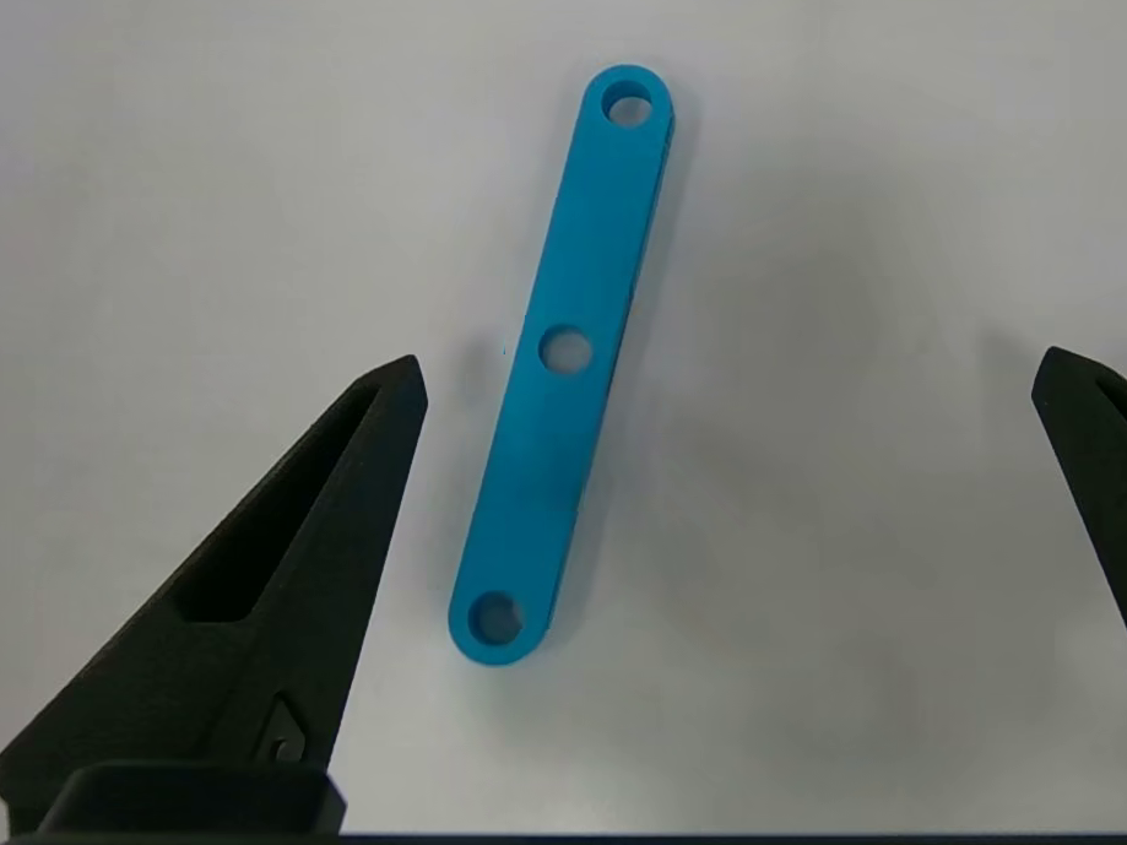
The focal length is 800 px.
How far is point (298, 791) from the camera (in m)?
0.062
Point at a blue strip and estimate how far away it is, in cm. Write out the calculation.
Location: (556, 401)
Endpoints: (487, 662), (641, 68)
Span in pixels = √((641 - 487)² + (662 - 68)²) = 614 px
Physical span ≈ 11.8 cm
Depth = focal length · physical span / span in pixels = 800 · 11.8 / 614 = 15.4 cm
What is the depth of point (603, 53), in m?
0.170
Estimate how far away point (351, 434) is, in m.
0.108
